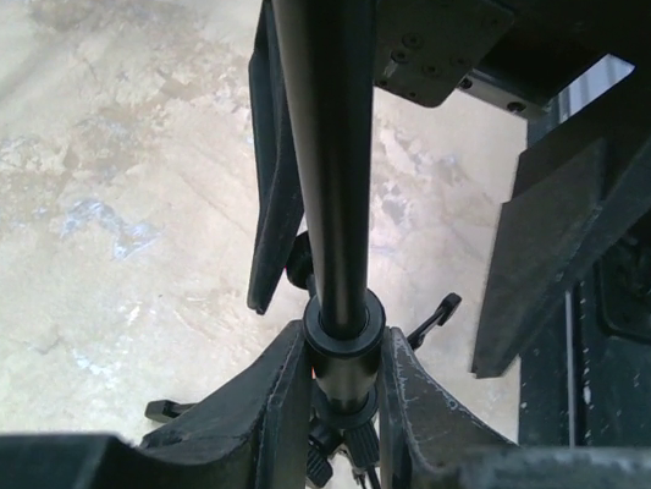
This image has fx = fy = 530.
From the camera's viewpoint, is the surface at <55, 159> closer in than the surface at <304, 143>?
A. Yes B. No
B

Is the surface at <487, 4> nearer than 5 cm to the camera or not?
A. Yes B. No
B

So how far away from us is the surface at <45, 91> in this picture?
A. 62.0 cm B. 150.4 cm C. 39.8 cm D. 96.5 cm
C

